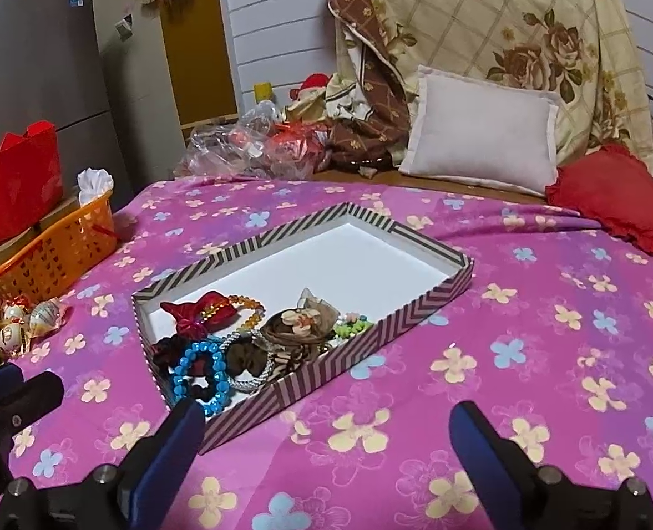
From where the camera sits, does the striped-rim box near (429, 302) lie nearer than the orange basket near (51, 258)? yes
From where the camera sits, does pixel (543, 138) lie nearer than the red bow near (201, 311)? no
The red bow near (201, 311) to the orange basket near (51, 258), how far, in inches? 14.4 inches
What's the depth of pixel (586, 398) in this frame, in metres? 0.214 metres
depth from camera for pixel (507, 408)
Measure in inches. 8.9 inches
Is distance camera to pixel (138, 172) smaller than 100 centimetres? no
